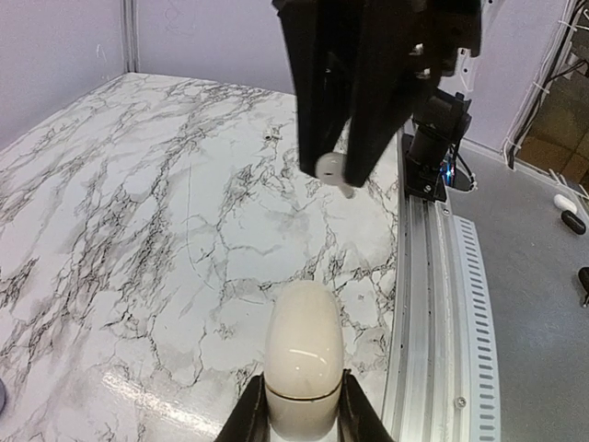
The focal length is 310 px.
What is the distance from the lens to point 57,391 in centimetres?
17.9

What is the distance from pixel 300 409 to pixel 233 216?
0.299 m

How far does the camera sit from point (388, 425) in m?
0.212

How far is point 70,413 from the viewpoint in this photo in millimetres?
171

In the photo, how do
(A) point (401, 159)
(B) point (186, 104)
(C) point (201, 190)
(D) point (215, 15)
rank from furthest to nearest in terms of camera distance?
(D) point (215, 15) → (B) point (186, 104) → (A) point (401, 159) → (C) point (201, 190)

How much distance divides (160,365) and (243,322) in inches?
3.24

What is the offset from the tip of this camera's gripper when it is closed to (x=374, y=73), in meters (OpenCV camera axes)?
(0.026, -0.109, 0.009)

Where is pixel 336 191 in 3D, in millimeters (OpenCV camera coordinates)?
(48, -47, 412)

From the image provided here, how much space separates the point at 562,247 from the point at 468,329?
328 mm

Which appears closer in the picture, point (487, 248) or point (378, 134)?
point (378, 134)

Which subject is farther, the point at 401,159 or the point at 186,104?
the point at 186,104

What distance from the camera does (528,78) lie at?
1.651ft

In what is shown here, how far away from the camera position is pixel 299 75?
119 millimetres

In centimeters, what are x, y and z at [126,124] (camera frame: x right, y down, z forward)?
(-31.0, -18.3, 47.5)

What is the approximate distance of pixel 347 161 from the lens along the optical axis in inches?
4.76

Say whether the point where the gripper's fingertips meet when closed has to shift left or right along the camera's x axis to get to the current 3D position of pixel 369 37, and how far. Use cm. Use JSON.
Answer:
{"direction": "right", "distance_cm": 2.4}

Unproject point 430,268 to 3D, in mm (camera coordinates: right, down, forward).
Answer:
(153, 48, 342)

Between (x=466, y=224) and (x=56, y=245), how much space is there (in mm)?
539

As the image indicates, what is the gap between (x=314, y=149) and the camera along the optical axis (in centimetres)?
13.0

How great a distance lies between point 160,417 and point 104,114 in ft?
1.804

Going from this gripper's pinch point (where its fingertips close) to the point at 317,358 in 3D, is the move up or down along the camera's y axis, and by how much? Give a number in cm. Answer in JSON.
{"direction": "up", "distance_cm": 1.8}

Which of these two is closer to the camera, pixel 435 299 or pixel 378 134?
pixel 378 134

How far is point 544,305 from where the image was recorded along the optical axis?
32.3 cm

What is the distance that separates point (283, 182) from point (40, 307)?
327 mm

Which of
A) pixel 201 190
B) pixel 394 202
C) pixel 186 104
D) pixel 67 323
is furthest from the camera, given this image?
pixel 186 104

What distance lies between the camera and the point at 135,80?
0.632 m

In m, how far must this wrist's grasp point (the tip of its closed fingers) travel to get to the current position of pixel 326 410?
0.021
